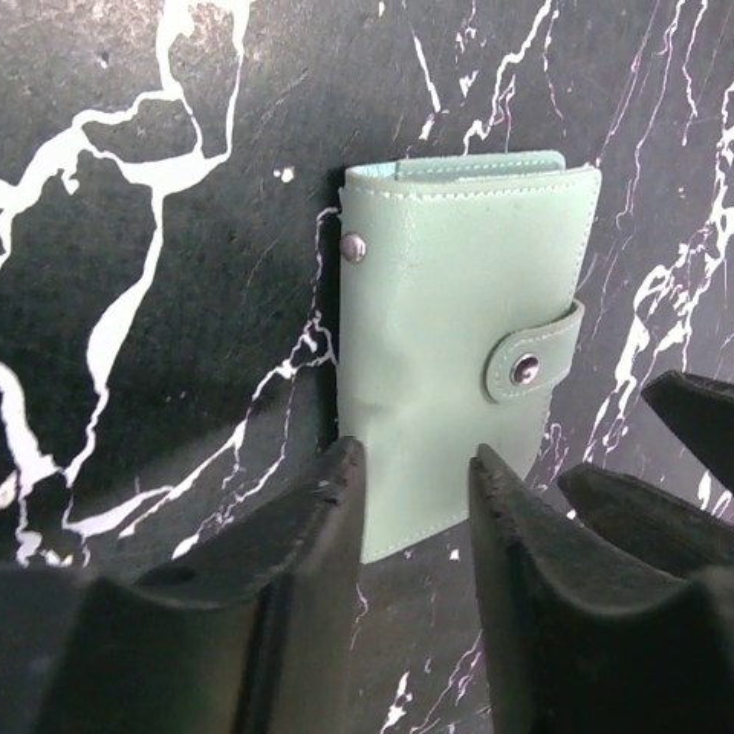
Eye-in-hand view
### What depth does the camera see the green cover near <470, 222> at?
5.9 inches

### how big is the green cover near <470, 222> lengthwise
4.2 inches

